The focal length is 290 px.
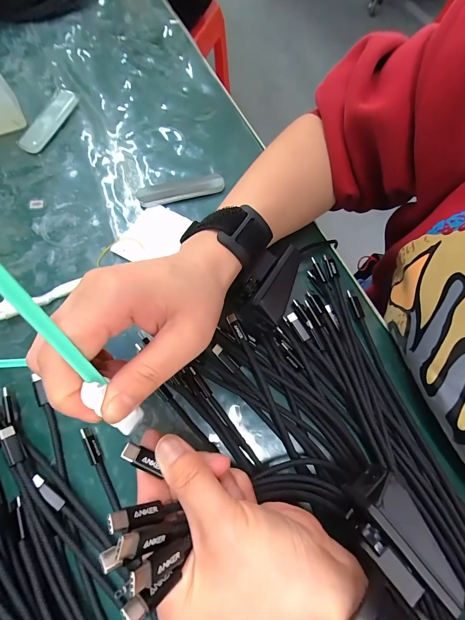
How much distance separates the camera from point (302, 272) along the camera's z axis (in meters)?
0.27

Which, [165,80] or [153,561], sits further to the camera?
[165,80]

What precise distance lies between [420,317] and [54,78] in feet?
1.51

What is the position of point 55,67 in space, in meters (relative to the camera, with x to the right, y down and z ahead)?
(-0.214, -0.292, 0.348)

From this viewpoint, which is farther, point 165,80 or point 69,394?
point 165,80

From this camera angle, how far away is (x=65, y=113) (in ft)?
1.03

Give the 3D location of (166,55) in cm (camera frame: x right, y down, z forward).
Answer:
(-8.4, -32.3, 36.5)

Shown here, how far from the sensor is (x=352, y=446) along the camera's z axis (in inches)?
8.29

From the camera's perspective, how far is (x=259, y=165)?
0.23 metres

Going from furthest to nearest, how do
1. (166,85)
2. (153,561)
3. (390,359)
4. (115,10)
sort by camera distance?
(115,10), (166,85), (390,359), (153,561)

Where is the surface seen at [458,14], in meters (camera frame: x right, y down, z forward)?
(0.121, -0.159, 0.155)

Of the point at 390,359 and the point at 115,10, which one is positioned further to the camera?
the point at 115,10

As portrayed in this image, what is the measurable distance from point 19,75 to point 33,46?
0.07 metres

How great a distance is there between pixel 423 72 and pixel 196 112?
0.24 metres

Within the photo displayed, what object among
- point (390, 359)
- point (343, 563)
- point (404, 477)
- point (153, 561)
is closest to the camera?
point (153, 561)

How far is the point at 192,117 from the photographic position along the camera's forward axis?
0.33 meters

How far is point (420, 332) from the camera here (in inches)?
7.90

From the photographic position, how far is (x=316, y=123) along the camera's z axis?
0.797 feet

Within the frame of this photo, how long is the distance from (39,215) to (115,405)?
238mm

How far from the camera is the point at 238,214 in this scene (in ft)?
0.61

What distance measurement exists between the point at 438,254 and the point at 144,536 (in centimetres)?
22.4

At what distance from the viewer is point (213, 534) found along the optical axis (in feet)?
0.42

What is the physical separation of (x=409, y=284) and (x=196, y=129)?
0.900 ft
